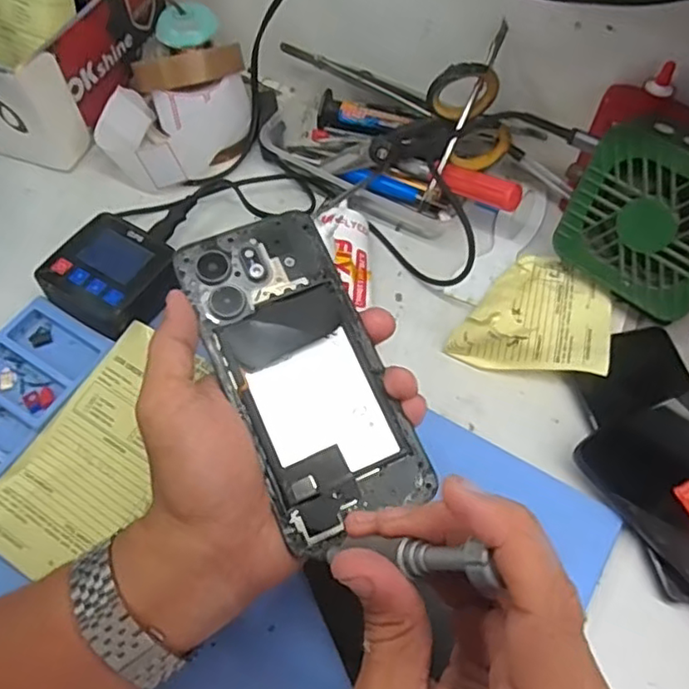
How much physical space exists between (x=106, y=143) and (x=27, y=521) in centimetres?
26.8

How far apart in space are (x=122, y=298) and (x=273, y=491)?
0.175m

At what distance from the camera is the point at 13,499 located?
35.3 centimetres

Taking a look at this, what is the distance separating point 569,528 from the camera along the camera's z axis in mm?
349

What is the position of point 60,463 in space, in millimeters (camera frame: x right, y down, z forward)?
(-165, 69, 367)

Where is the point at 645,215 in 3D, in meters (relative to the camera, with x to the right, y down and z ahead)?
(0.180, -0.077, 0.374)

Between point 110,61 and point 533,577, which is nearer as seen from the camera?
point 533,577

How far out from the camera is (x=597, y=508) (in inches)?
13.94

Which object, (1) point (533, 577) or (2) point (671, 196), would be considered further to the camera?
(2) point (671, 196)

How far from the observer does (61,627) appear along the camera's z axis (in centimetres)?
26.6

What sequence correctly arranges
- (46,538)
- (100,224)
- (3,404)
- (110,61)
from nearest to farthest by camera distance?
(46,538) → (3,404) → (100,224) → (110,61)

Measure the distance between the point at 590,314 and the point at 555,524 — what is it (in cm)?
14.2

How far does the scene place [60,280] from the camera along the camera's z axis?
0.401m

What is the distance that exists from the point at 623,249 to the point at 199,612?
0.316 metres

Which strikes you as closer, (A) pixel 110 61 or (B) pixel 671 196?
(B) pixel 671 196

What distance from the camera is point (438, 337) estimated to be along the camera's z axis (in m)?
0.422

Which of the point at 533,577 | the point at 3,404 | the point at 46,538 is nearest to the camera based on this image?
the point at 533,577

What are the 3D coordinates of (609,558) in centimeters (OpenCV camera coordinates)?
(14.6, 11.8, 34.7)

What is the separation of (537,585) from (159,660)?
170mm

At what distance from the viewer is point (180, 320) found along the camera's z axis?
29.9cm

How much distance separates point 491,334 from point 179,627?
0.748 ft

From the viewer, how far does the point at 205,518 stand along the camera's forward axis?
256mm

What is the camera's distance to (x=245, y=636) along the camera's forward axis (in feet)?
1.060
